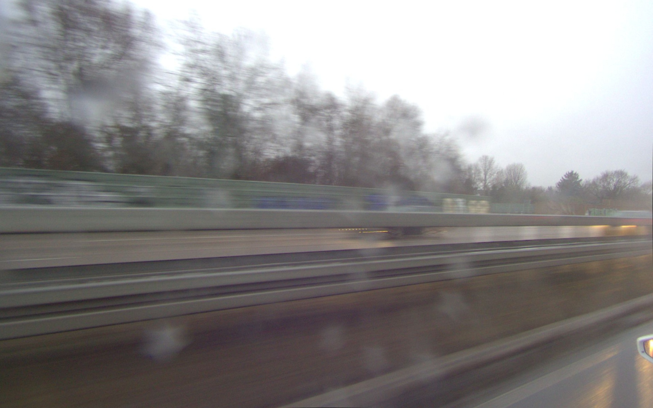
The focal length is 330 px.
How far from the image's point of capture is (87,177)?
15.3 metres

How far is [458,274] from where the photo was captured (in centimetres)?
432

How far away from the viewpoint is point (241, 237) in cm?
311

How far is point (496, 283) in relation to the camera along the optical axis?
5.90 meters

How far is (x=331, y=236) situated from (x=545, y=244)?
4.80 m

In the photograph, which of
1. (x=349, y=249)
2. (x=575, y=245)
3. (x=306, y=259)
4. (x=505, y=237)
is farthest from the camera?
(x=575, y=245)

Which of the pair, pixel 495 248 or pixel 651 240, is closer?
pixel 495 248

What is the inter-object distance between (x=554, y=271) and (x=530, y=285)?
4.75 ft

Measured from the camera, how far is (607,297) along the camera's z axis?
216 inches

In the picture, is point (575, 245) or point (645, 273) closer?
point (575, 245)

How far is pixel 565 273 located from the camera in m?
6.91

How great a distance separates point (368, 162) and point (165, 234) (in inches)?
899

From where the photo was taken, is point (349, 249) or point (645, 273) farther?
point (645, 273)

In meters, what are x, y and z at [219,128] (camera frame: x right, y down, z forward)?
(-6.84, -4.67, 20.84)

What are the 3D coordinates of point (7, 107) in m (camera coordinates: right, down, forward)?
(-13.21, -3.90, 13.76)

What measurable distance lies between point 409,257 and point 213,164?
19.4m

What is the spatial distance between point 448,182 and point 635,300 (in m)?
28.6

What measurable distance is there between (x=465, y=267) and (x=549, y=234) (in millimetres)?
2991

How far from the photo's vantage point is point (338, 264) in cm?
381

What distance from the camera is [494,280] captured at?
240 inches

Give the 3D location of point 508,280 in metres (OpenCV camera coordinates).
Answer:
(3.22, 1.28, 6.01)

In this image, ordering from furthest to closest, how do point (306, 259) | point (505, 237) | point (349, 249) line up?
point (505, 237) → point (349, 249) → point (306, 259)

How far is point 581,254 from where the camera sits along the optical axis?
6.18 meters
